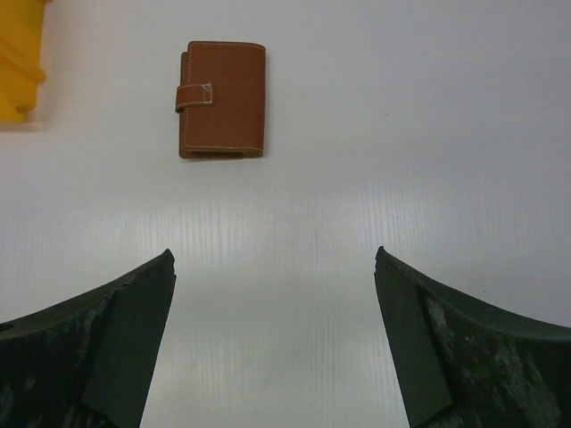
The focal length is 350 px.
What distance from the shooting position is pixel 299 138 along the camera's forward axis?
0.32 m

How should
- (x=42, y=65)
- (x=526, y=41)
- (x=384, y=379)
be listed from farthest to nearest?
(x=42, y=65), (x=526, y=41), (x=384, y=379)

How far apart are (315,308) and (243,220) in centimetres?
10.1

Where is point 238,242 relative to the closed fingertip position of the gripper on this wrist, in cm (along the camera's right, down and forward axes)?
(-3.8, 0.5, 16.7)

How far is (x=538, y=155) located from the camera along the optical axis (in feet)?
1.00

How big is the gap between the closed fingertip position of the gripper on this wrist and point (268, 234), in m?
0.17

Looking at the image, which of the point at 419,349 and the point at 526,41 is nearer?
the point at 419,349

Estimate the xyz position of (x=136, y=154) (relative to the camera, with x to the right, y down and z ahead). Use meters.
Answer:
(-0.145, -0.059, 0.335)

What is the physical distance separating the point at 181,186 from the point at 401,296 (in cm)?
25.8

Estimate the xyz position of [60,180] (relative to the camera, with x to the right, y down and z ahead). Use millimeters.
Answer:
(-223, -35, 339)

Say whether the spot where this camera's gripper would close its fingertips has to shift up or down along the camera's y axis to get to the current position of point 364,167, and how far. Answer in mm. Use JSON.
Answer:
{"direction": "up", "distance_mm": 64}

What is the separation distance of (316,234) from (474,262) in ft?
0.45

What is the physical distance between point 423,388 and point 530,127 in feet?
0.99

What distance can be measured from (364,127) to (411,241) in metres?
0.11

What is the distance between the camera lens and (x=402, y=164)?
1.028ft

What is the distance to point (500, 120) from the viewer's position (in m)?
0.31

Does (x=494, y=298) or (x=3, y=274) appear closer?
(x=494, y=298)

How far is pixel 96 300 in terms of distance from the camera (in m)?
0.10

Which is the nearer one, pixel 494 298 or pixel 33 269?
pixel 494 298

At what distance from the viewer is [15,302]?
12.87 inches

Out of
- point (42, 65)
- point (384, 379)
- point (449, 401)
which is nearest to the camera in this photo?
point (449, 401)

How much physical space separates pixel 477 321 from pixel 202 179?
0.931 ft

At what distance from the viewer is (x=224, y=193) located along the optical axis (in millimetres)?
323

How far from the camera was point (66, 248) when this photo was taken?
32.9 cm

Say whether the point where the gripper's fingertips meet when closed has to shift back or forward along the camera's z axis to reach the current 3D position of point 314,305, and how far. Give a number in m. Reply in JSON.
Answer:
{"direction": "forward", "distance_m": 0.155}

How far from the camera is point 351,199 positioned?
31.3 cm

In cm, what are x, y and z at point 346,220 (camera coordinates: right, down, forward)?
(5.2, 0.4, 31.1)
